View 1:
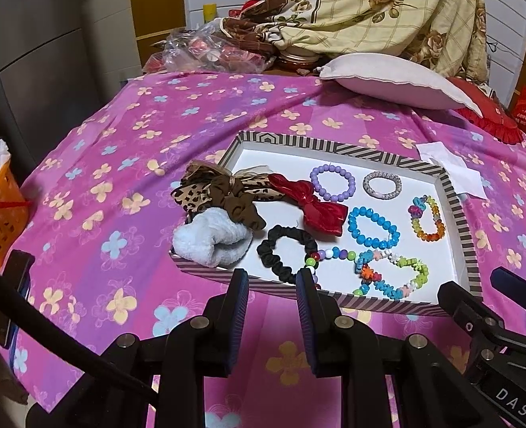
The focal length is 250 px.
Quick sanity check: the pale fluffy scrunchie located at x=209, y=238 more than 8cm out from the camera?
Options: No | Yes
Yes

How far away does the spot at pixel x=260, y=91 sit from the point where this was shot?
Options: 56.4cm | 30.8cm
56.4cm

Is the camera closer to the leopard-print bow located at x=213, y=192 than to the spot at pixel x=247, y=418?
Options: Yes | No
No

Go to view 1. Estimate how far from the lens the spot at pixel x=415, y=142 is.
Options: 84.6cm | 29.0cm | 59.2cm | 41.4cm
41.4cm

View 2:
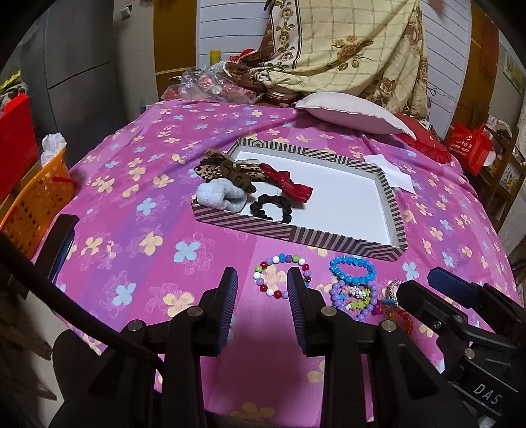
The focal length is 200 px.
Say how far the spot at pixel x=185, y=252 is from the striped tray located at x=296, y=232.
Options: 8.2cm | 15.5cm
15.5cm

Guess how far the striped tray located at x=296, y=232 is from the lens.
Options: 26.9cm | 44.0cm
26.9cm

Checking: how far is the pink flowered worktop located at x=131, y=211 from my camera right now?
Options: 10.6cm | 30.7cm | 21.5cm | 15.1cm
30.7cm

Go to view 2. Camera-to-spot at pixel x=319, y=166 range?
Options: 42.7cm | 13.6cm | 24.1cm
42.7cm

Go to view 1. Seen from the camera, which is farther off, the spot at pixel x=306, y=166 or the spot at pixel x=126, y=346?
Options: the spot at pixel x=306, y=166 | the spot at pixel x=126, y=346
the spot at pixel x=306, y=166

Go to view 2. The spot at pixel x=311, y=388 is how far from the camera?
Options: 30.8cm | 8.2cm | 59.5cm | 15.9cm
15.9cm

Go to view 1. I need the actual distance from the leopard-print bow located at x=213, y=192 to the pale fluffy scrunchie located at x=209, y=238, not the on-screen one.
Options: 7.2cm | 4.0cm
7.2cm

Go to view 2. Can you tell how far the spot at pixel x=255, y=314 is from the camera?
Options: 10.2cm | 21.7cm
21.7cm

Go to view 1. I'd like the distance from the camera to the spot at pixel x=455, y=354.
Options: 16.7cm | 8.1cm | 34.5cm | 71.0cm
16.7cm

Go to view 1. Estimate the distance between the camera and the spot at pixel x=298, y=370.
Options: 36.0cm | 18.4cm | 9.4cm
18.4cm

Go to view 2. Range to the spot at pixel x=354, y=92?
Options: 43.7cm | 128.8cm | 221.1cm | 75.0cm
75.0cm

